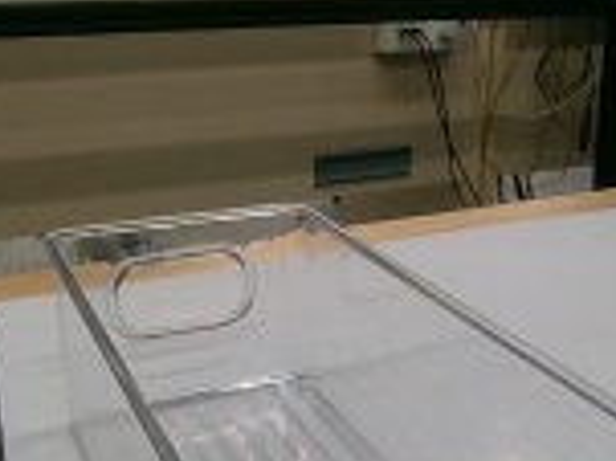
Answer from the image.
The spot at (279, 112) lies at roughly 1.64 m from the camera.
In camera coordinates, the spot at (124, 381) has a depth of 0.20 m.
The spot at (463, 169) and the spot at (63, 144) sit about 0.80 m from each other.
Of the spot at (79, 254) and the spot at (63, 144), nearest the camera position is the spot at (79, 254).
